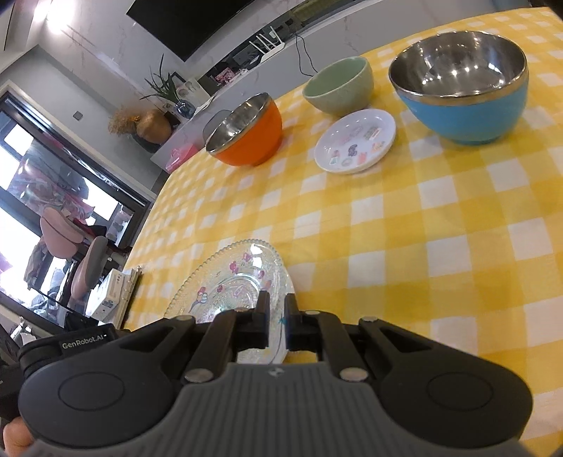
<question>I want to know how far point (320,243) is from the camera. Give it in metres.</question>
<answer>I'd estimate 0.23 m.</answer>
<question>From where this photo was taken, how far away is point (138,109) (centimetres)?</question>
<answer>The depth is 204 cm.</answer>
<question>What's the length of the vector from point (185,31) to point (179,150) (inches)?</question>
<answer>Roughly 39 in in a straight line.</answer>
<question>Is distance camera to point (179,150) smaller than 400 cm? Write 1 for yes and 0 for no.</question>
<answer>1</answer>
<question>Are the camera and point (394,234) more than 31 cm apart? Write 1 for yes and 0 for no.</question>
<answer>0</answer>
